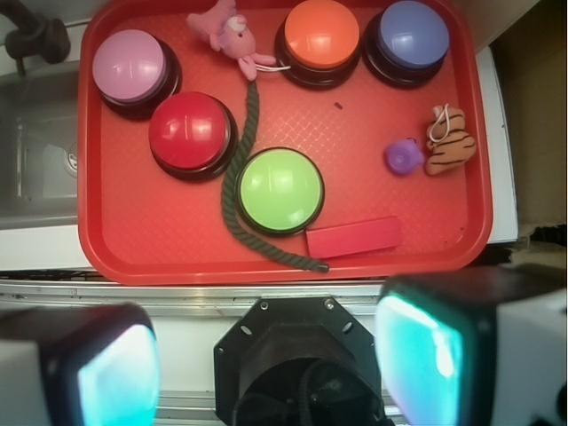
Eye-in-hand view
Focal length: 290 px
Question: How far is the purple button located at (413, 36) to the orange striped plush toy located at (450, 143)?
Answer: 10.6 cm

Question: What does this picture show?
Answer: A camera on a gripper looks down at a red tray holding five round coloured buttons, a dark rope, a red block and a few small toys, with a sink to the left.

Question: Camera distance of the point at (92, 106)?
Answer: 28.4 cm

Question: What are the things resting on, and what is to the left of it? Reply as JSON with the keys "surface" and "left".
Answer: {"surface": "red tray", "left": "sink"}

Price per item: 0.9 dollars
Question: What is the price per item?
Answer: 0.9 dollars

